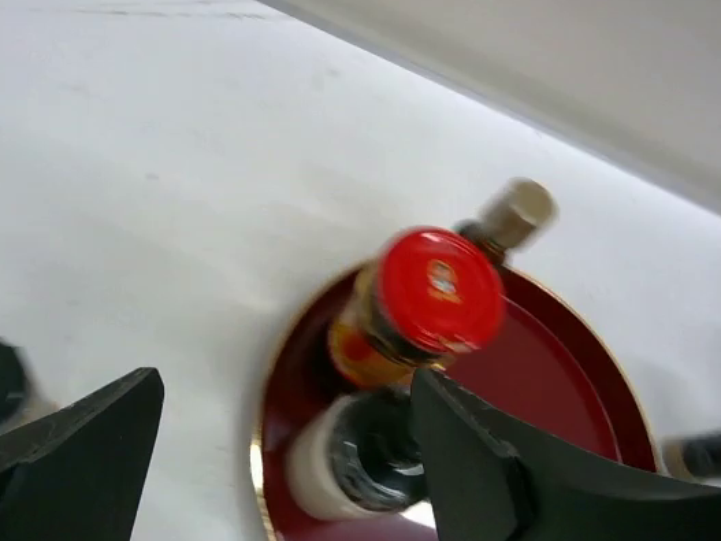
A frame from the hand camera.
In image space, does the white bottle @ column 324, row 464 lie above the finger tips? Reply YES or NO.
NO.
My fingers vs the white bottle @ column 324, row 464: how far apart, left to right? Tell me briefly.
Estimate: 0.016 meters right.
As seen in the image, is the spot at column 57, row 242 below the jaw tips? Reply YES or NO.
NO.
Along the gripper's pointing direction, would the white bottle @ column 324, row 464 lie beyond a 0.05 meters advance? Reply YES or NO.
NO
